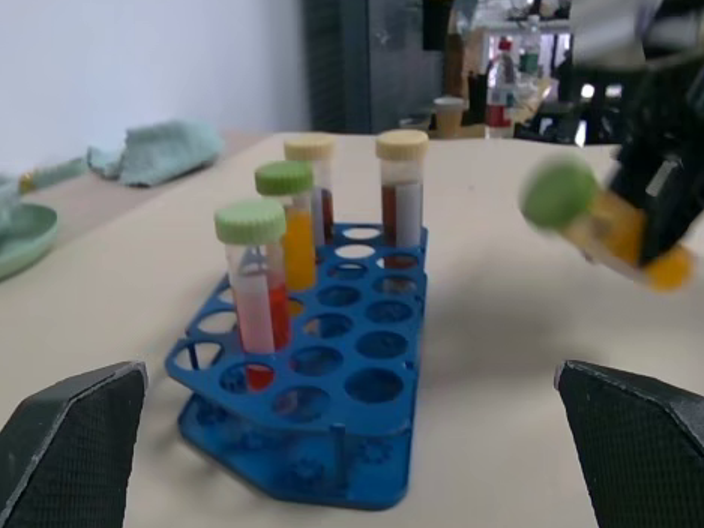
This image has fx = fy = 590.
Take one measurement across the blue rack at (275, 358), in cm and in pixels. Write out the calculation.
True span ≈ 13.1 cm
Opposite edges: (171, 349), (419, 371)
Span in the image = √((419 − 171)² + (371 − 349)²) = 249 px
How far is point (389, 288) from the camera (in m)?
0.379
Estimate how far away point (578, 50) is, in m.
0.278
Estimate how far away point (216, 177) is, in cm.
75.4
